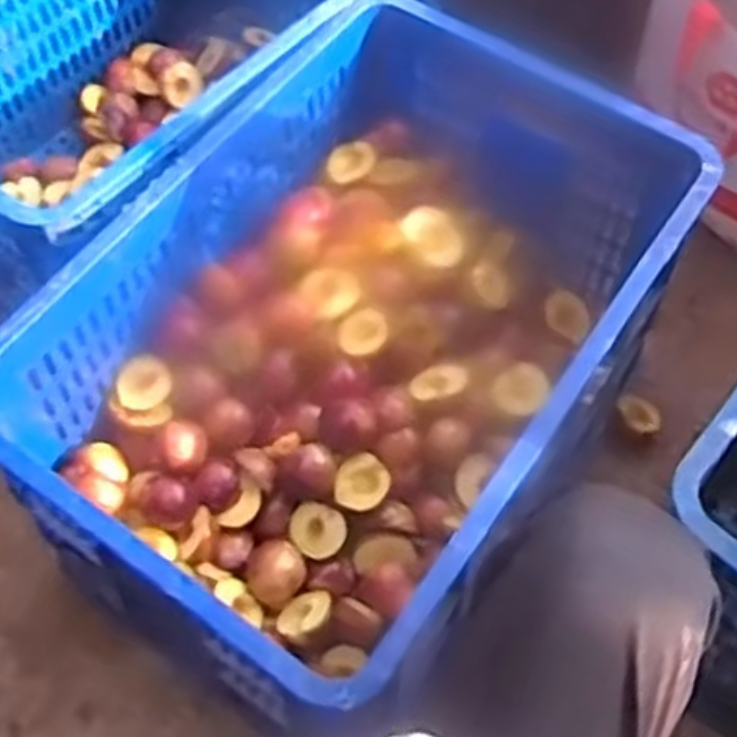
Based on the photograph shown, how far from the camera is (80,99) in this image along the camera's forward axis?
4.089ft

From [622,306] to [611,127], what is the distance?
0.825ft

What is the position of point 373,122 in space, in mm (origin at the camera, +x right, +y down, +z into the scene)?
(5, -242, 1020)

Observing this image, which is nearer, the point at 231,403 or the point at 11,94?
the point at 231,403

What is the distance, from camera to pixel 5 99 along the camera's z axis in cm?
116.9

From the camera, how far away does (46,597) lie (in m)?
0.97

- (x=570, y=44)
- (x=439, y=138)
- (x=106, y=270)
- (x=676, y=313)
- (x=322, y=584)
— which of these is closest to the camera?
(x=106, y=270)

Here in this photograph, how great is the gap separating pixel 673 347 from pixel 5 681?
0.73 m

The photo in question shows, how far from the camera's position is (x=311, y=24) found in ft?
3.04

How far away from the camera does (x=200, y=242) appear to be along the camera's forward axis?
922mm

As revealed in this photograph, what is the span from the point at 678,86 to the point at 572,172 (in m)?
0.14

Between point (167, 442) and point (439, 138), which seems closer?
point (167, 442)

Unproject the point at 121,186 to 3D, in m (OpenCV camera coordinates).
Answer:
(-0.200, -0.147, 0.846)

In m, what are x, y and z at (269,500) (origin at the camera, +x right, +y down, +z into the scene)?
(-0.085, 0.113, 0.916)

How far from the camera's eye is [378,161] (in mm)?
1022

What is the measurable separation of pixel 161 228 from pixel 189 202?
0.114 ft

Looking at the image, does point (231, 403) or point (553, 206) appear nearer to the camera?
point (231, 403)

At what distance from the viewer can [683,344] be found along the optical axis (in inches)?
44.47

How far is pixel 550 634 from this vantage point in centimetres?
50.9

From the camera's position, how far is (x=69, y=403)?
857 millimetres

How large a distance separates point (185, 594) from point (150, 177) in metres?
0.36

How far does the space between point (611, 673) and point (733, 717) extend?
17.81 inches

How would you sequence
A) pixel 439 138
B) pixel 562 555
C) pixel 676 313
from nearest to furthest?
pixel 562 555 → pixel 439 138 → pixel 676 313
